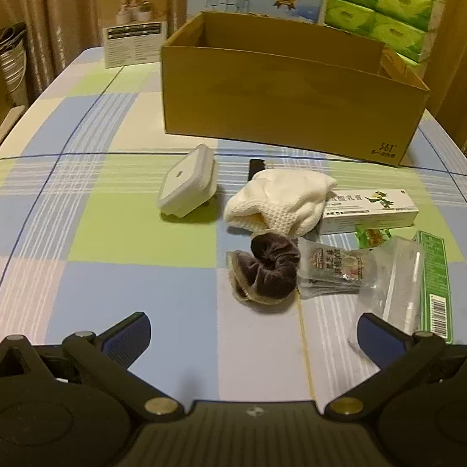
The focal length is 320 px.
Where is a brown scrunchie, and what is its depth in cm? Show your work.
Location: (264, 277)
Opposite edges: (257, 302), (266, 232)
Size in pixels = √((266 - 257)² + (302 - 232)²) = 71 px
Real size ≈ 6.0 cm
Depth = focal length · real size / size in pixels = 320 · 6.0 / 71 = 27.0 cm
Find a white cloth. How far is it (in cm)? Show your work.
Location: (283, 201)
Opposite edges: (236, 193), (323, 208)
Size in pixels = √((323 - 236)² + (208 - 193)²) = 88 px
Real size ≈ 8.5 cm
Depth = focal length · real size / size in pixels = 320 · 8.5 / 88 = 30.9 cm
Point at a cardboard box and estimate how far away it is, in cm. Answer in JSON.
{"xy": [238, 77], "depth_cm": 33.7}
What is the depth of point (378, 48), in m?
0.46
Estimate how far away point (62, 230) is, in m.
0.29
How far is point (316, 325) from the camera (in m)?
0.26
